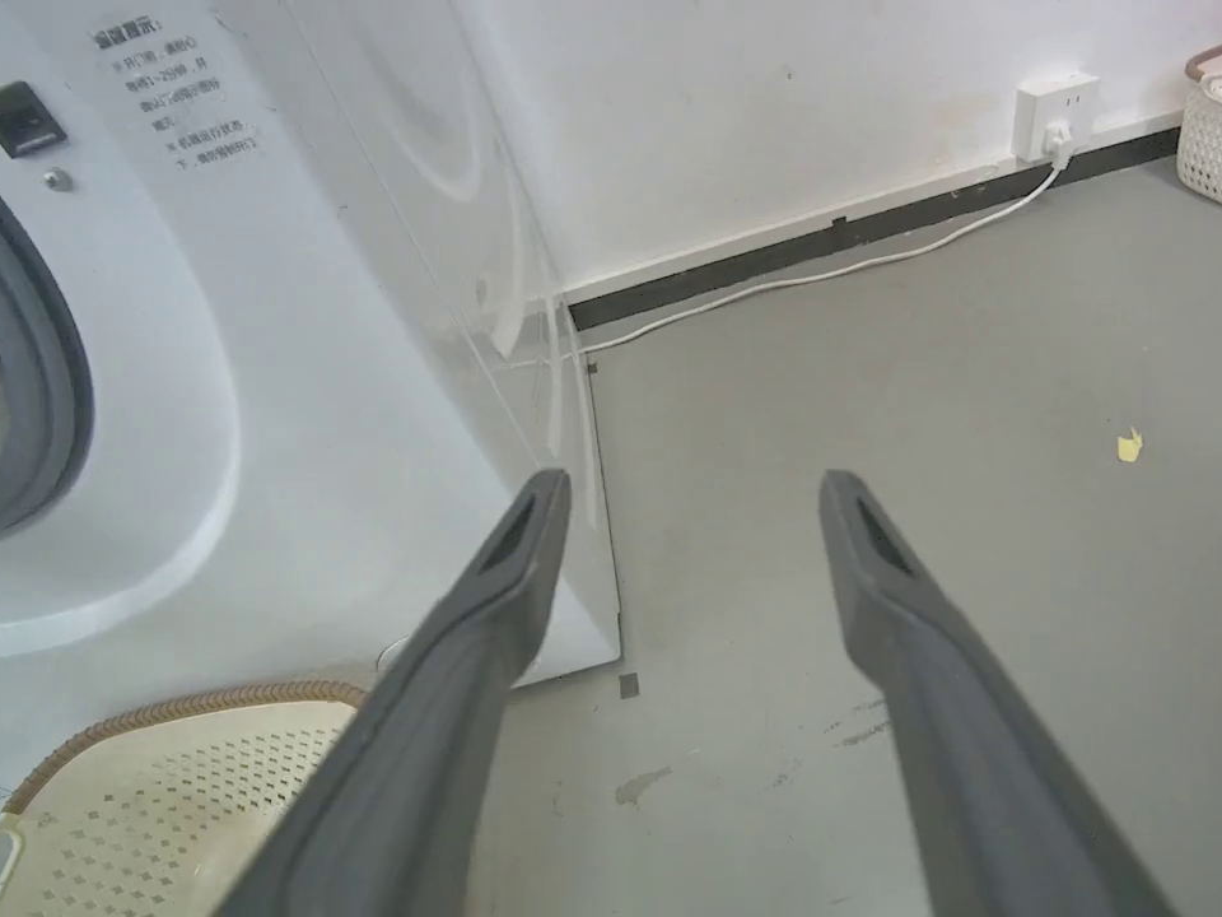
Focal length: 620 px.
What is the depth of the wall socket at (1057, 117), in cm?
79.5
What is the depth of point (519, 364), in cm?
45.2
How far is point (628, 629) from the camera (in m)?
0.563
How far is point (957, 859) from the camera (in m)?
0.060
